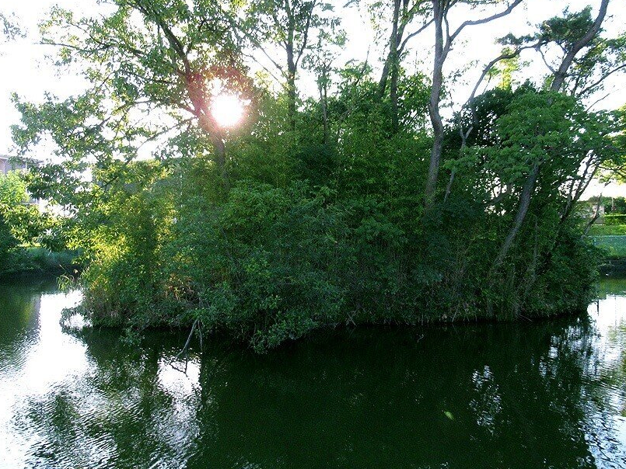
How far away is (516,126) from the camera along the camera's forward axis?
11277 millimetres

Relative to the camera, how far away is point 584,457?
5836mm

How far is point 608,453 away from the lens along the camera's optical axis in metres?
5.93

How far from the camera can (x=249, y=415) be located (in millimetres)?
7470

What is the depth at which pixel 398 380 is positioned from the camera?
909cm

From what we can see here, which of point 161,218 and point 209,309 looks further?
point 161,218

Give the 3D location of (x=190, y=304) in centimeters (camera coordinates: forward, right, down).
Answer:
(1124, -278, 160)

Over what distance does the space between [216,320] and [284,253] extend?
6.78 feet

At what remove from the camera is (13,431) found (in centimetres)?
692

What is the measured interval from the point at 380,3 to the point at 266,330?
11.7 m

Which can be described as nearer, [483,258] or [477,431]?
[477,431]

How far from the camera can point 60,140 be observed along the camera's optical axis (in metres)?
12.3

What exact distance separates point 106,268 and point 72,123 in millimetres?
3785

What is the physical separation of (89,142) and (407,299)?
937cm

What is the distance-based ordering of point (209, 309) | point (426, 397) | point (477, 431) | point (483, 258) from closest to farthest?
point (477, 431), point (426, 397), point (209, 309), point (483, 258)

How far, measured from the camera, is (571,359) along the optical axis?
33.8 ft

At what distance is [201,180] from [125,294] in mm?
3456

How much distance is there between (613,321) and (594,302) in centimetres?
275

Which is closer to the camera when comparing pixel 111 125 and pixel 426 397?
pixel 426 397

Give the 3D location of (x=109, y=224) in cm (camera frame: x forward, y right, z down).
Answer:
(1298, -532, -28)

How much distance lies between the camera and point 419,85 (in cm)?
1535

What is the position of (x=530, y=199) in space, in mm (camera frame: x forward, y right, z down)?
(14420, 6520, -1036)

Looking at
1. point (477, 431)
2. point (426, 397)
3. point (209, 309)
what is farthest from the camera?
point (209, 309)
